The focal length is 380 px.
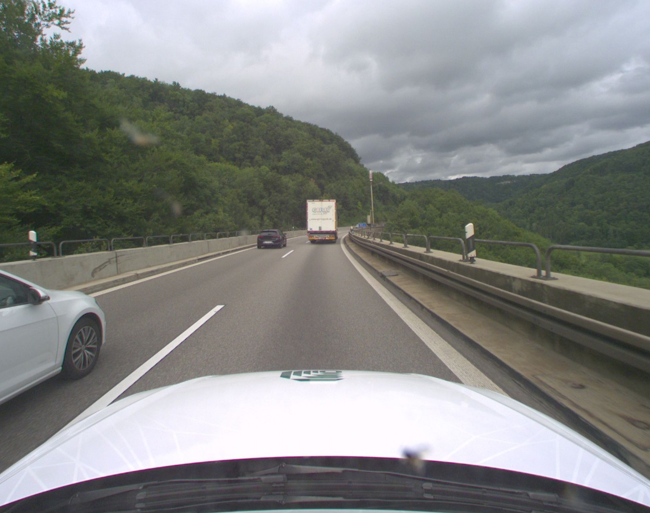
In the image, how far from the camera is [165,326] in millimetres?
5926

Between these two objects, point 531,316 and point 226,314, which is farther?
point 226,314

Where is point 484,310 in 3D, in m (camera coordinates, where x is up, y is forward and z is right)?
(-0.79, 5.95, 2.41)

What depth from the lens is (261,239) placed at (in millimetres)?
25851

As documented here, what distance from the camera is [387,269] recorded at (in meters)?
11.9

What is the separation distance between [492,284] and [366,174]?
52.6 ft

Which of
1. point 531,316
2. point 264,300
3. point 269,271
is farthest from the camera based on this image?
point 269,271

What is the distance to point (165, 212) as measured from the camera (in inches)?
797

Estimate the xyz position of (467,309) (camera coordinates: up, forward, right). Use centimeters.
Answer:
(-83, 633, 230)

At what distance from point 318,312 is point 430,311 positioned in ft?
6.22

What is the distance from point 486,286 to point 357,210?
857 inches

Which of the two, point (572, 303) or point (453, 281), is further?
point (453, 281)

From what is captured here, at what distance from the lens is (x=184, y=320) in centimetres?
625

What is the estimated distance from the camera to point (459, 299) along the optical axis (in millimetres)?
6924

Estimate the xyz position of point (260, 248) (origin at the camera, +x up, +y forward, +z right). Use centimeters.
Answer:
(54, 2633, -457)

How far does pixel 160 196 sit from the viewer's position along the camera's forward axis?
70.0 ft

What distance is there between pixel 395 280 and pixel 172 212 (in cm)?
1647

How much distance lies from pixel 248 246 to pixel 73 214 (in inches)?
538

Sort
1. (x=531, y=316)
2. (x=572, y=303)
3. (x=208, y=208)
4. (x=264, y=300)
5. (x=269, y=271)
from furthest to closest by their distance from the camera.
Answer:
1. (x=208, y=208)
2. (x=269, y=271)
3. (x=264, y=300)
4. (x=531, y=316)
5. (x=572, y=303)

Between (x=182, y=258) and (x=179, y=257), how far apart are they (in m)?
0.26

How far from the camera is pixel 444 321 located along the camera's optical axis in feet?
20.1

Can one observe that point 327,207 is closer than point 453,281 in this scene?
No

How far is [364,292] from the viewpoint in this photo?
29.4 feet
